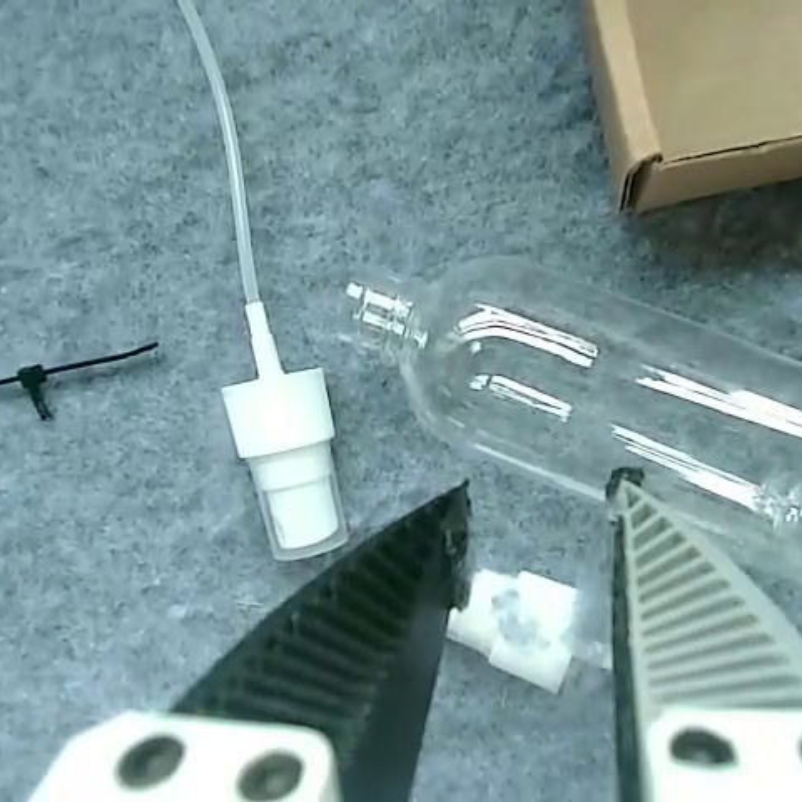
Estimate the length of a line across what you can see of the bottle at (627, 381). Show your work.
Real size ≈ 4.6 cm
Edge pixels: (582, 495), (657, 309)
Size in the image = √((657 − 582)² + (495 − 309)²) = 201 px
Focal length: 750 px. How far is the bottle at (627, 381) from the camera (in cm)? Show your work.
Depth = focal length × real size / size in the image = 750 × 4.6 / 201 = 17.2 cm
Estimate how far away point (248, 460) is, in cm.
16.8
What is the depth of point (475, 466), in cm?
17.8
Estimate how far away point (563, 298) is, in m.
0.173
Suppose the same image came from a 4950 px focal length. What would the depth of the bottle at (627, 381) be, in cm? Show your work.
Depth = focal length × real size / size in the image = 4950 × 4.6 / 201 = 113.3 cm
